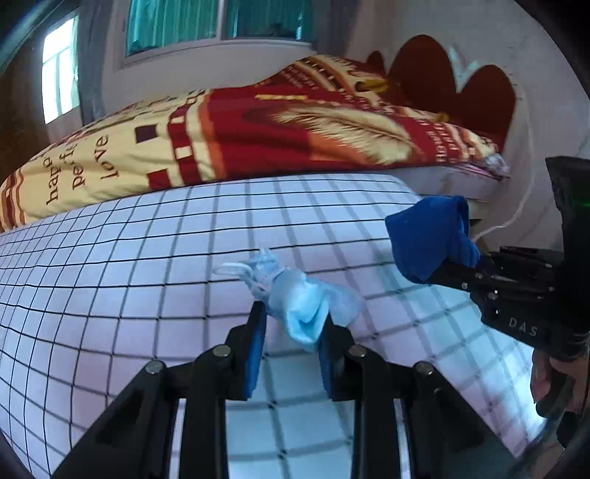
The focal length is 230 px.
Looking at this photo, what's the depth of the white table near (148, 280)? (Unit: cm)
The depth is 20.0 cm.
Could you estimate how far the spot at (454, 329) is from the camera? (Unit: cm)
16.8 cm or so.
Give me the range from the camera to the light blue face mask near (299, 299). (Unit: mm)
Its depth is about 102 mm.
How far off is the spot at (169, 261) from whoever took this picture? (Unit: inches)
It's roughly 8.7 in from the lens.
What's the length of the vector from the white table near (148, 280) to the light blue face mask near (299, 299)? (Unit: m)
Roughly 0.179 m in a straight line.
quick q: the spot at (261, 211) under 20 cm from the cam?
no
